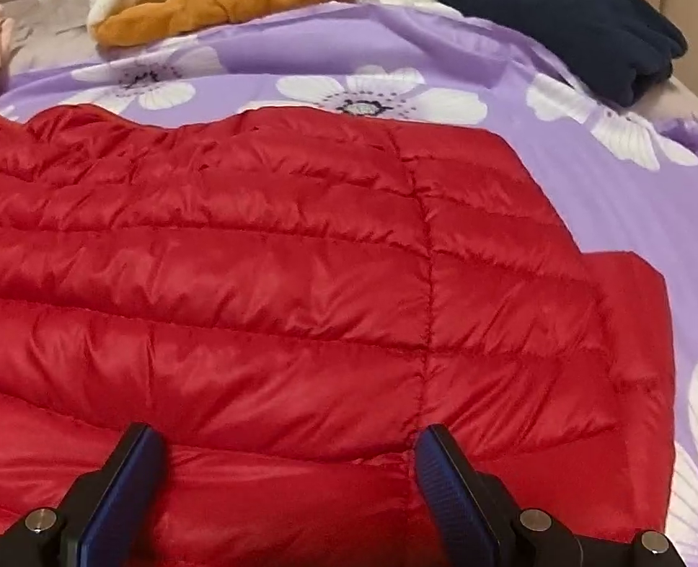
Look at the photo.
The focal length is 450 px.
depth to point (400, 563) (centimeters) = 8.8
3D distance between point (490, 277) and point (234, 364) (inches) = 3.3
